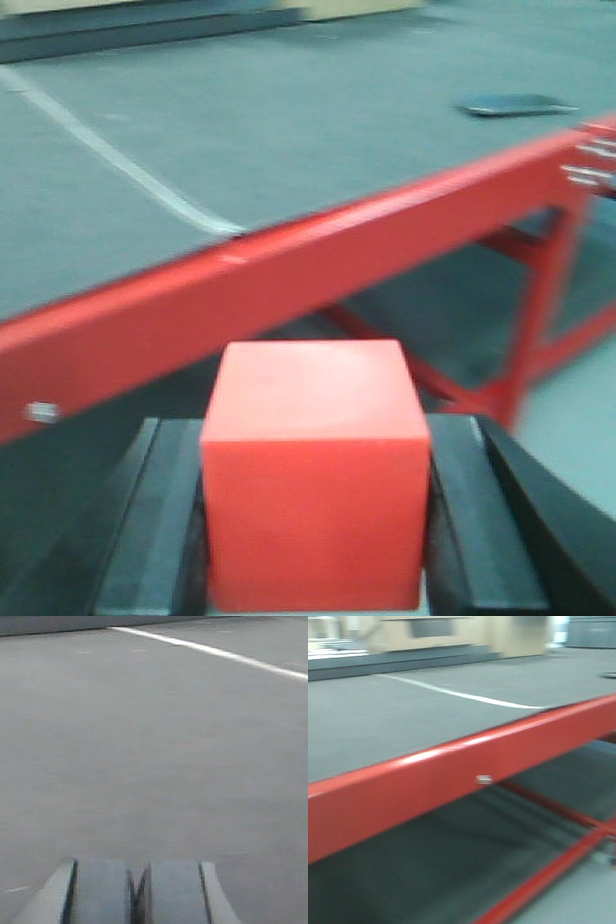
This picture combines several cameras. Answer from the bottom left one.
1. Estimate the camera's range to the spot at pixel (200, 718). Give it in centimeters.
Judging by eye, the spot at pixel (200, 718) is 71 cm from the camera.
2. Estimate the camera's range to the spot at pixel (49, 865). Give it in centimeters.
Judging by eye, the spot at pixel (49, 865) is 40 cm from the camera.
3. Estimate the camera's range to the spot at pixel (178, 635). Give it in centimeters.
Judging by eye, the spot at pixel (178, 635) is 118 cm from the camera.
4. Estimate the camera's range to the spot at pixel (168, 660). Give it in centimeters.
Judging by eye, the spot at pixel (168, 660) is 98 cm from the camera.
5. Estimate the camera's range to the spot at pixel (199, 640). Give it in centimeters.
Judging by eye, the spot at pixel (199, 640) is 113 cm from the camera.
